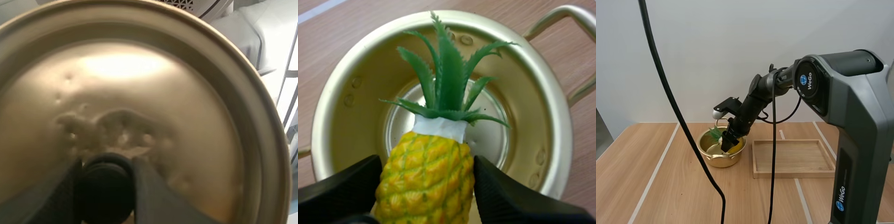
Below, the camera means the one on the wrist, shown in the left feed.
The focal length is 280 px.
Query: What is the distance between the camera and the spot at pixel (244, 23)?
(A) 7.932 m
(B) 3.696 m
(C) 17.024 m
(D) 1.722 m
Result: D
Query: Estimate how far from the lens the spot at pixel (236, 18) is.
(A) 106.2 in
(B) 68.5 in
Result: B
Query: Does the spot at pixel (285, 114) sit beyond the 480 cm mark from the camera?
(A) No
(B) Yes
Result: A
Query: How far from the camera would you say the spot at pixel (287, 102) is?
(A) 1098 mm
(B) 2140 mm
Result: B
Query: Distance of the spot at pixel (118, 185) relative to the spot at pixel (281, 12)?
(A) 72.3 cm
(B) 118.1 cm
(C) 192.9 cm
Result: C
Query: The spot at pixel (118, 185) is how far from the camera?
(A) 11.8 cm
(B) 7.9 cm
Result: A
